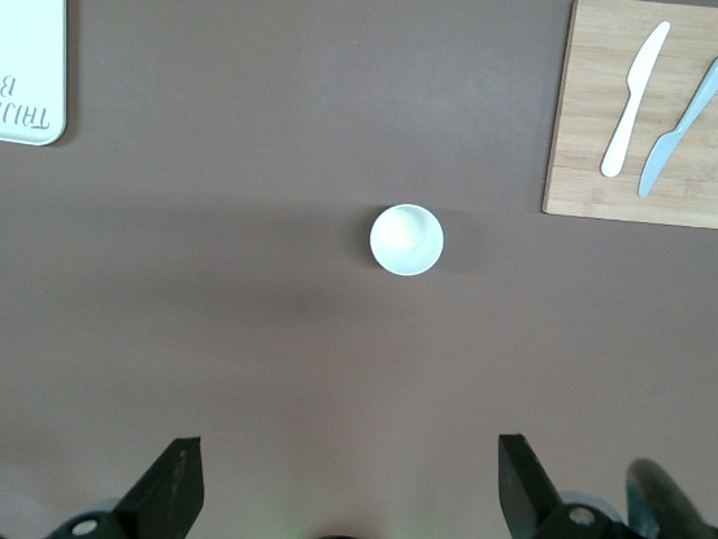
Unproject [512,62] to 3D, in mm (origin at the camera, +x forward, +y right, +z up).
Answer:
(554, 173, 234)

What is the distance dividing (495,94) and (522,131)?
5.4 centimetres

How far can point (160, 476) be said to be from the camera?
0.128 metres

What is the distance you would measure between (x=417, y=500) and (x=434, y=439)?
0.319 ft

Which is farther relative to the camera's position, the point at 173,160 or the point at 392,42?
the point at 173,160

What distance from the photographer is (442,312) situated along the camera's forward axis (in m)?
0.628

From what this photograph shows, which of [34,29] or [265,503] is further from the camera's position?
[265,503]

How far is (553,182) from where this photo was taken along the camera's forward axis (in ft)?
1.875

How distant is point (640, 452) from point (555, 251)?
312 mm

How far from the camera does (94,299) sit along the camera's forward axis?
0.642m

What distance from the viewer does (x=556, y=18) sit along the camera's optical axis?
541mm

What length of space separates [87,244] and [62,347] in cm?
14.3

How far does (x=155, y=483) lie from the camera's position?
124 mm

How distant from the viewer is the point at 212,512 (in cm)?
71.1

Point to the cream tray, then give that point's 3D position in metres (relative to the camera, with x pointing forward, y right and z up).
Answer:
(14,44), at (0.570, -0.383, 0.250)

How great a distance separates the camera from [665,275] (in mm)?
604

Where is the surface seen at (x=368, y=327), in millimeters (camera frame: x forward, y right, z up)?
(637, 12, -74)

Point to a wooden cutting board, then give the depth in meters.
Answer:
(587, 117), 0.553 meters
